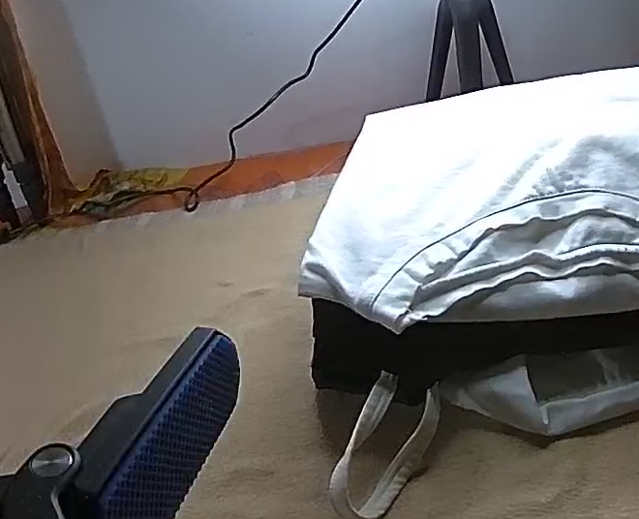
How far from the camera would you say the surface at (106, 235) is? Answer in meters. Roughly 0.538 m.
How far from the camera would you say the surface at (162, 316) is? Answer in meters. Roughly 0.428 m.
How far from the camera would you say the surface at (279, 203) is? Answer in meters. Roughly 0.508 m.
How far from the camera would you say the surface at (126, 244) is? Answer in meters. Roughly 0.516 m.
